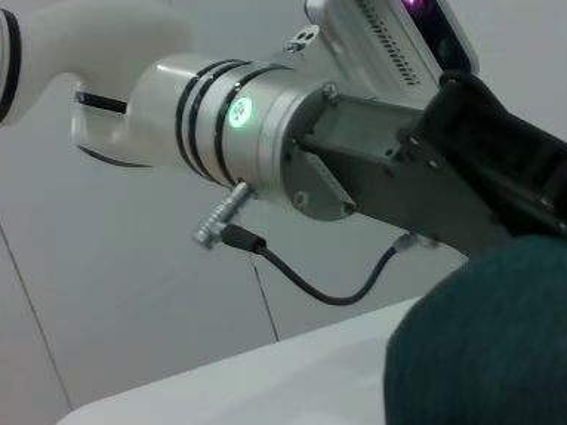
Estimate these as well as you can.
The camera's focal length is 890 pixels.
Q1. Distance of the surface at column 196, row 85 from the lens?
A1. 1.3 ft

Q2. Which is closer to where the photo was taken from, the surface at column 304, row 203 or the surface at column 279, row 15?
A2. The surface at column 304, row 203

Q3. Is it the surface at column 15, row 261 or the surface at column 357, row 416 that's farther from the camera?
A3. The surface at column 15, row 261

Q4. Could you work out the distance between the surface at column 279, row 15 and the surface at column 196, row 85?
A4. 2.8 ft

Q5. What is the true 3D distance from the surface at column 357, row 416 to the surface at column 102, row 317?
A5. 3.1 ft

